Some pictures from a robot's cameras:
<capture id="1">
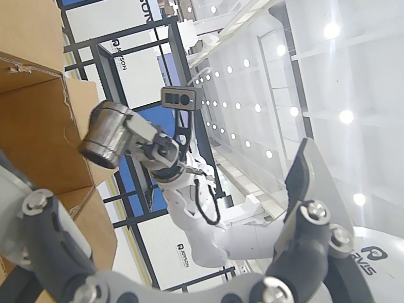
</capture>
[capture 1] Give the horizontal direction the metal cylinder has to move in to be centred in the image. right
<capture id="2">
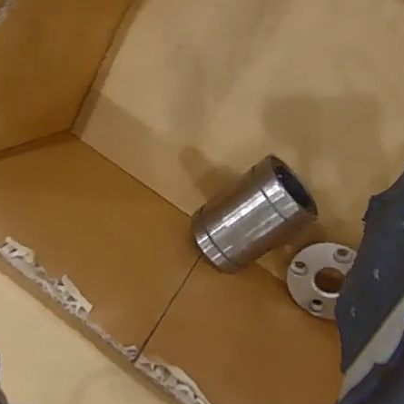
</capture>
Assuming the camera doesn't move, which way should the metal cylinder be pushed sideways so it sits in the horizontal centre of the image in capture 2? left
